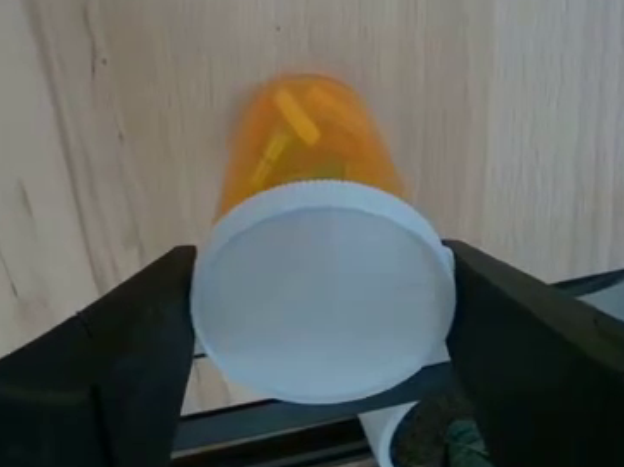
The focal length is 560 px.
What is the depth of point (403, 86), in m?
0.155
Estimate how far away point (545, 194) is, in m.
0.177
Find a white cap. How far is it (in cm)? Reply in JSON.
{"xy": [322, 284], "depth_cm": 9.0}
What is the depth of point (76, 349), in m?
0.064
